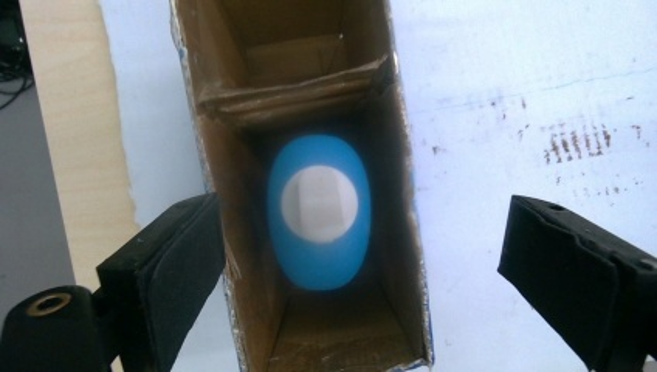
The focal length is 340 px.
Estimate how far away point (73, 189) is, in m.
0.346
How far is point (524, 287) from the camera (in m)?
0.087
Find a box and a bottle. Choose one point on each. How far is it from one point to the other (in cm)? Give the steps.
Box: pixel (403, 155), depth ≈ 16.9 cm
Bottle: pixel (319, 211), depth ≈ 15.1 cm
Gap in the image plane ≈ 4.9 cm
Depth gap = 16.9 - 15.1 = 1.8 cm
Distance = √(gap in the image plane² + depth gap²) = √(4.9² + 1.8²) = 5.2 cm
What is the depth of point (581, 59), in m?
0.343
